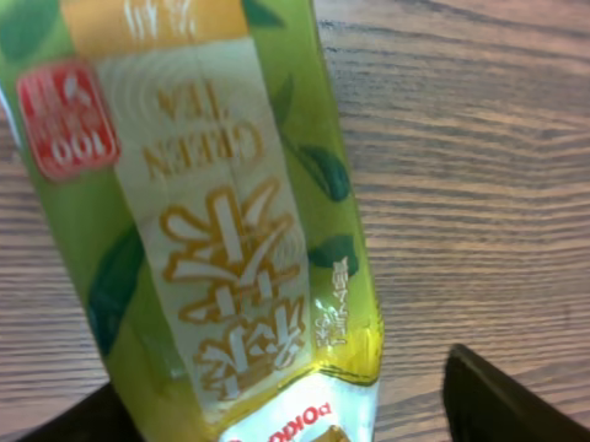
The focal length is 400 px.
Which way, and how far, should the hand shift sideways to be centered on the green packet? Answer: left: 1.7 cm
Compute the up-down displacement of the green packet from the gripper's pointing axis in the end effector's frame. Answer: up: 2.8 cm
